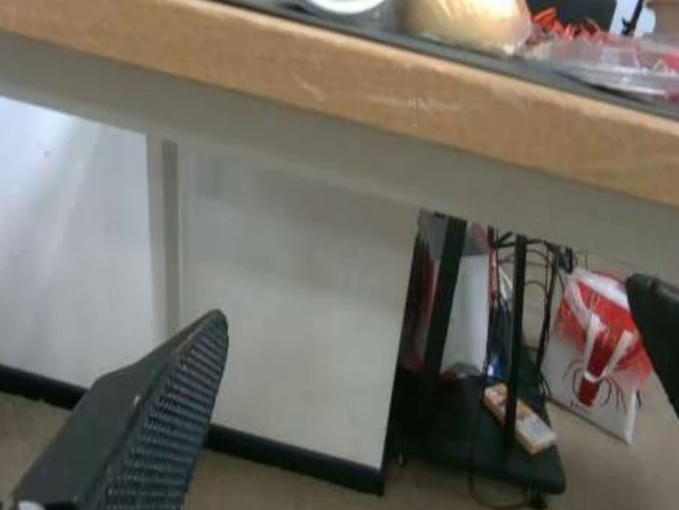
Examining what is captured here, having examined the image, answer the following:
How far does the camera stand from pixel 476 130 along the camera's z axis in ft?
0.601

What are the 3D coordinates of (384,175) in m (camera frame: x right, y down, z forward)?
(0.020, -0.025, 0.207)

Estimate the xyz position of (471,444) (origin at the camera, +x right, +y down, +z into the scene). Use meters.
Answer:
(0.314, 0.337, 1.120)

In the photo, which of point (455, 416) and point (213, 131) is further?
point (455, 416)

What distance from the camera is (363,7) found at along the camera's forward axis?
0.834 feet

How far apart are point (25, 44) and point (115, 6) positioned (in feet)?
0.172

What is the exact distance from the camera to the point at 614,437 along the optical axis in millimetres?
1352

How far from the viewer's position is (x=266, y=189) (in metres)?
0.925

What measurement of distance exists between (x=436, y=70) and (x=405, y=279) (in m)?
0.759

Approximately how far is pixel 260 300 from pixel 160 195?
0.822 feet

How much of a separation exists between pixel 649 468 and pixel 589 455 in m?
0.177

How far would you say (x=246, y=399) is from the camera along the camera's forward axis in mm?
1060

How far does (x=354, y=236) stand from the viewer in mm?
924

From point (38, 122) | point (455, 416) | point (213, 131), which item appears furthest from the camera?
point (455, 416)

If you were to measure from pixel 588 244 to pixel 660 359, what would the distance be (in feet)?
0.349

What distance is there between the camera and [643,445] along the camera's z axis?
1.349m

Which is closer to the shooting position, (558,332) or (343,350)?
(343,350)

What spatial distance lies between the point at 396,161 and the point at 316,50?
0.046 m

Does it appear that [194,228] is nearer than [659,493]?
Yes

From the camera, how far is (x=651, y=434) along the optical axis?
1389mm

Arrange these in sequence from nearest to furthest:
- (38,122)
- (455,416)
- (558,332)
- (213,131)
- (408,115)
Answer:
(408,115) < (213,131) < (38,122) < (455,416) < (558,332)

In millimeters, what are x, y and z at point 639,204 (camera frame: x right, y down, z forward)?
(121, -15, 184)

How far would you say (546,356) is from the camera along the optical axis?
143.8 cm
